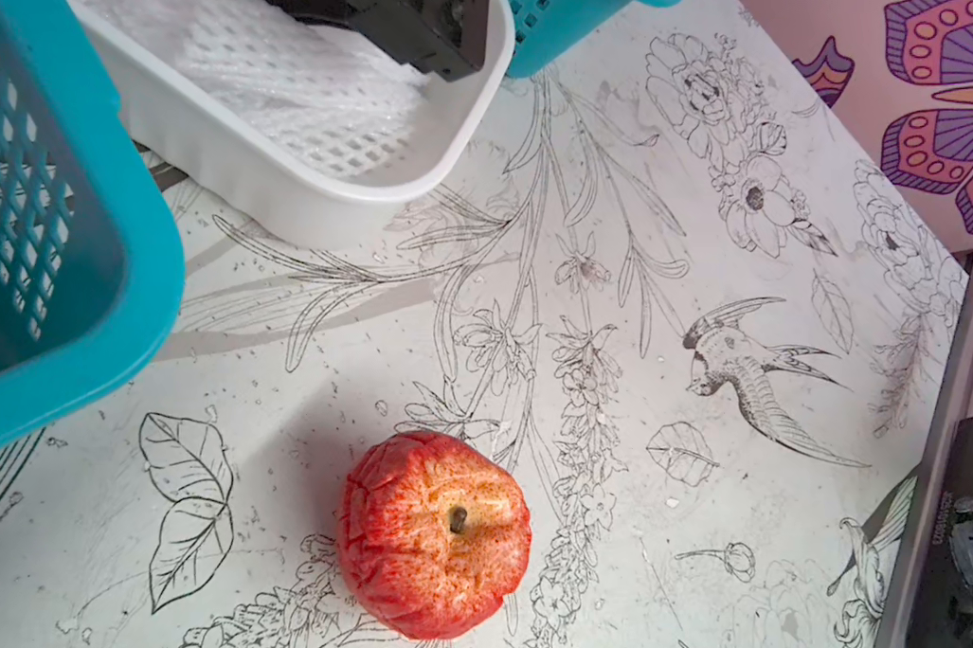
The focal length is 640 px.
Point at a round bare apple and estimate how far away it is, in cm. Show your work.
Pixel: (435, 532)
Opposite edges: (347, 479), (511, 592)
Span in the image = √((511 − 347)² + (592 − 479)²) = 199 px
Actual span ≈ 6.5 cm
Depth = focal length × actual span ÷ span in the image = 640 × 6.5 ÷ 199 = 20.9 cm
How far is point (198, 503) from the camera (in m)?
0.236
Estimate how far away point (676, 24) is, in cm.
48.5
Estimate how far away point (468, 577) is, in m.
0.205
